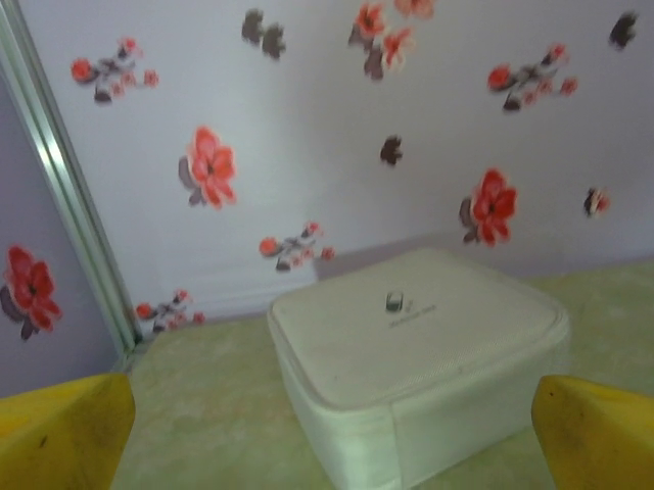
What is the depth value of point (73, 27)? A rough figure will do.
approximately 0.53m
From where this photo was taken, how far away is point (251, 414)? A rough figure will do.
approximately 0.44m
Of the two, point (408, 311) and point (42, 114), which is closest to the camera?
point (408, 311)
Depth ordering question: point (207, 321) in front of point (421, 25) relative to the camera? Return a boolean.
false
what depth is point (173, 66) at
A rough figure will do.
approximately 0.54m
